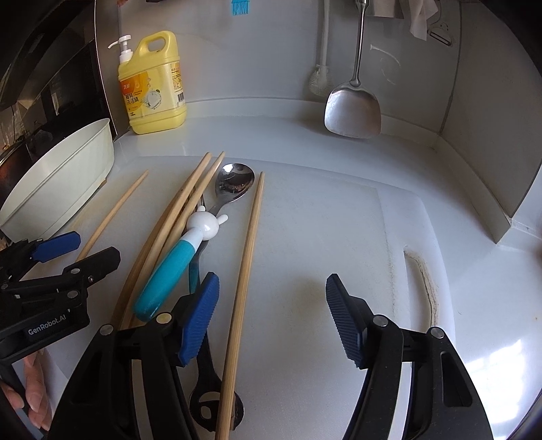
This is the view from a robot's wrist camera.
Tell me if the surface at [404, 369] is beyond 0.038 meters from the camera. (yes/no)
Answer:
Yes.
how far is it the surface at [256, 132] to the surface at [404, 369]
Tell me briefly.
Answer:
About 0.349 meters apart.
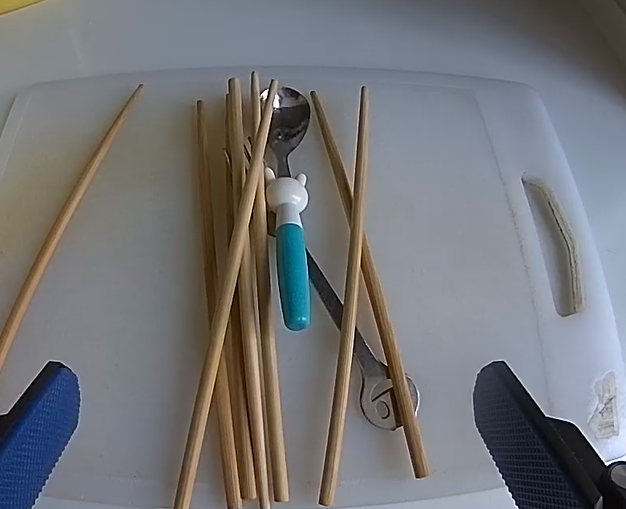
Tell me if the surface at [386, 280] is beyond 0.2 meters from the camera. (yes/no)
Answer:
Yes.
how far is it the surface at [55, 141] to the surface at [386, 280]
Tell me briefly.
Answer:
About 0.228 meters apart.
